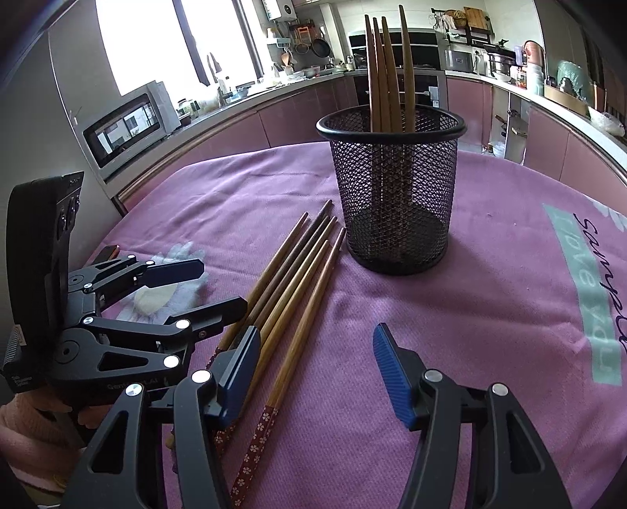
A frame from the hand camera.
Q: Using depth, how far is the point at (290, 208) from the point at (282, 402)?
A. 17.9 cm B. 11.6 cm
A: A
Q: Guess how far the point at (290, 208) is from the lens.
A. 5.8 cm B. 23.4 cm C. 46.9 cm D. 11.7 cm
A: B
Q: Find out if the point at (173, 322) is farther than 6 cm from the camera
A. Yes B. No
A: A
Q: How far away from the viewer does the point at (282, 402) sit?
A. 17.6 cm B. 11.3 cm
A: B
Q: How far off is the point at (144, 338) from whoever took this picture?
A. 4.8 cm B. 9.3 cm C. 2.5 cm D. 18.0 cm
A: B
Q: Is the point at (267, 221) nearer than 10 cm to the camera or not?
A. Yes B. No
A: B
